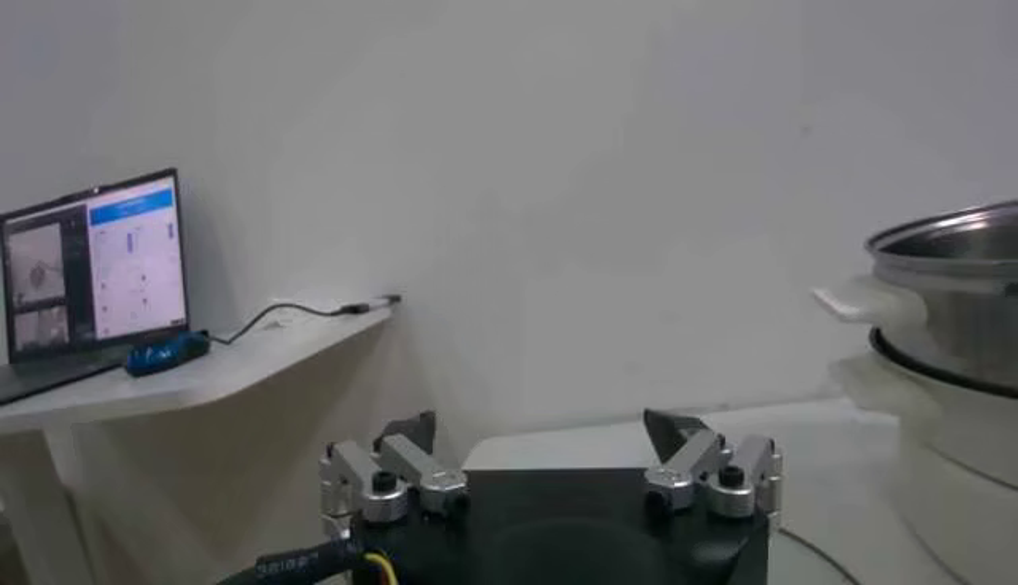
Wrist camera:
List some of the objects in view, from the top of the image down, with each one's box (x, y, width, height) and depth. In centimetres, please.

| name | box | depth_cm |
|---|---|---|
| laptop | [0, 169, 189, 235] | 75.2 |
| metal steamer pot | [813, 202, 205, 195] | 29.0 |
| white electric cooking pot | [813, 202, 205, 286] | 29.2 |
| blue computer mouse | [124, 332, 86, 45] | 53.3 |
| white electric cooking pot | [830, 353, 188, 232] | 31.1 |

